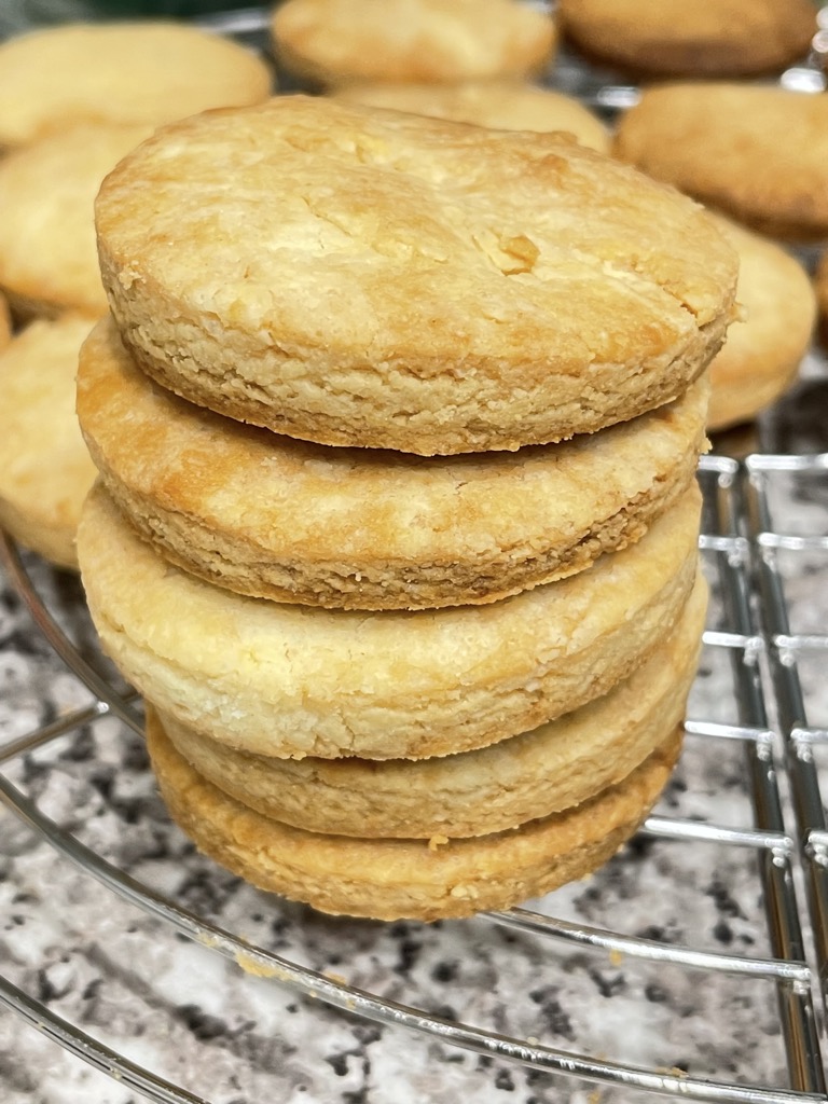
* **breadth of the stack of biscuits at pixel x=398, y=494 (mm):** 67
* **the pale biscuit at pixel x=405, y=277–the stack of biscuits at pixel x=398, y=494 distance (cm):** 2
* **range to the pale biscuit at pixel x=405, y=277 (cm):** 18
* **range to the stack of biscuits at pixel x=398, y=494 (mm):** 185
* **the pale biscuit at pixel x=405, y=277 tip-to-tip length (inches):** 3
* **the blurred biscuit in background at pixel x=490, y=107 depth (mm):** 345
